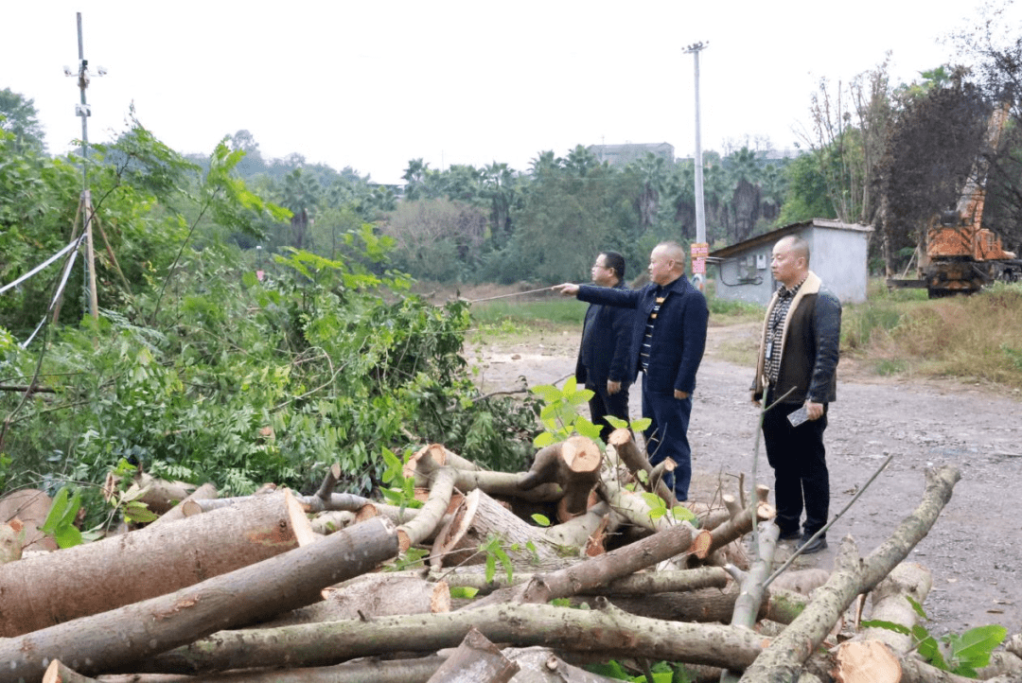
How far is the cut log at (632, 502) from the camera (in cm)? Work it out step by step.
Endpoints: (599, 482), (667, 529)
Physical size ≈ 37.6 cm
Apparent size = √((667 - 599)² + (529 - 482)²) = 83 px
Focal length ≈ 890 px
Depth = focal length · physical size / apparent size = 890 · 37.6 / 83 = 403.2 cm
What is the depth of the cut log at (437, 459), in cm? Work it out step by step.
Endpoints: (403, 472), (481, 468)
Physical size ≈ 36.0 cm
Apparent size = √((481 - 403)² + (472 - 468)²) = 78 px
Depth = focal length · physical size / apparent size = 890 · 36.0 / 78 = 410.8 cm
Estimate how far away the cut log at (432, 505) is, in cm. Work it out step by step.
Endpoints: (456, 471), (400, 551)
Physical size ≈ 39.7 cm
Apparent size = √((456 - 400)² + (551 - 471)²) = 98 px
Depth = focal length · physical size / apparent size = 890 · 39.7 / 98 = 360.5 cm
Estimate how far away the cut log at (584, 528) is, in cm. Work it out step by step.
Endpoints: (552, 542), (613, 510)
Physical size ≈ 30.3 cm
Apparent size = √((613 - 552)² + (542 - 510)²) = 69 px
Depth = focal length · physical size / apparent size = 890 · 30.3 / 69 = 390.8 cm
